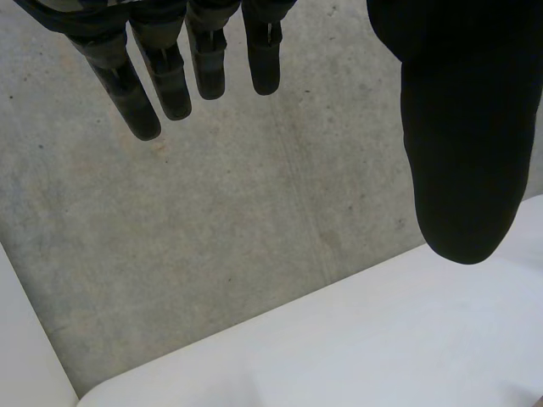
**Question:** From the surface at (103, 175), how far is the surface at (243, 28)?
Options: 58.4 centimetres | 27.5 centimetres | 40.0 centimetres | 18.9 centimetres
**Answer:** 40.0 centimetres

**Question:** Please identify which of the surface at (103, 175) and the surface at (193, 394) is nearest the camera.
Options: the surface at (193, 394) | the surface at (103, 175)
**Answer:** the surface at (193, 394)

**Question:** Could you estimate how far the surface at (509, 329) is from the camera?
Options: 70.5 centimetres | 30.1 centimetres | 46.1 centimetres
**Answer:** 46.1 centimetres

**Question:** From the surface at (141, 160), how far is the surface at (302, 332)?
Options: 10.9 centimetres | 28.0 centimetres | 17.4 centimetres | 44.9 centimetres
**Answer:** 44.9 centimetres

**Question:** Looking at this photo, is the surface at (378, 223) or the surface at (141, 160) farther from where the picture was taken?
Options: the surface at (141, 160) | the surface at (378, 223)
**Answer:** the surface at (378, 223)

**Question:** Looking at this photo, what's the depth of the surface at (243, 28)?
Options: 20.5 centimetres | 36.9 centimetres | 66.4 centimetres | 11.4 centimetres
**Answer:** 66.4 centimetres

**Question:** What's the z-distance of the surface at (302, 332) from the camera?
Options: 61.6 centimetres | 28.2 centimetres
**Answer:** 61.6 centimetres

